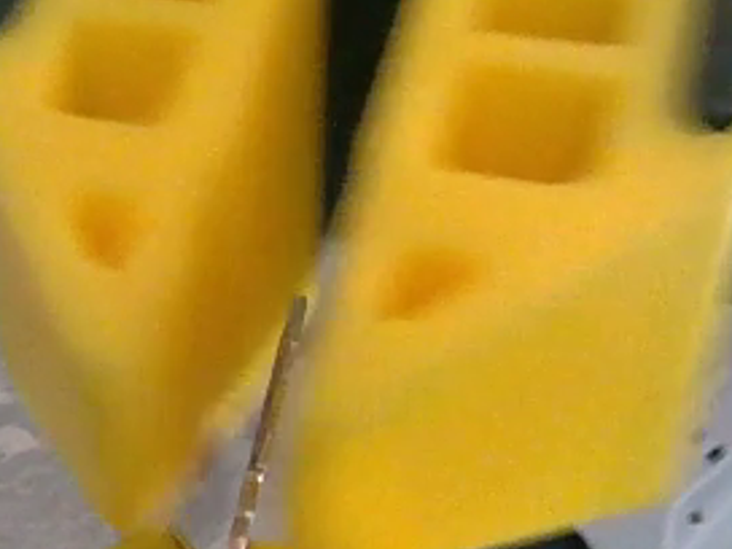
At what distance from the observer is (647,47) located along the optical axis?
0.251ft

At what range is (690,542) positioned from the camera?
1.454ft

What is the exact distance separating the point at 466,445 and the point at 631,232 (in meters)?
0.017

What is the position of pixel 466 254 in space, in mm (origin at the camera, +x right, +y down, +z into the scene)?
(6, -1, 68)

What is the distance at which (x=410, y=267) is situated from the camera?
0.224 feet

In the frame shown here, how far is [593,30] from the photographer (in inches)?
3.27

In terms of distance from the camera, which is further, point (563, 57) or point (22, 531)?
point (22, 531)

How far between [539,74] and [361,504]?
1.25 inches

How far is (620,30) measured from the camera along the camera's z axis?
0.080m

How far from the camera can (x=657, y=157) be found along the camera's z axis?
0.070 m

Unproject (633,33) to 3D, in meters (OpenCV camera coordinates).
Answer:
(0.019, -0.017, 0.078)

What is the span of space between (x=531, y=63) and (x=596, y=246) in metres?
0.016

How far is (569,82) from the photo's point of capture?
7.5 centimetres

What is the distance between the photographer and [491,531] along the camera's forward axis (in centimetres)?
7.7

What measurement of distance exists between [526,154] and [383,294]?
18 millimetres

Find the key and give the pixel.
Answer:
(267, 415)
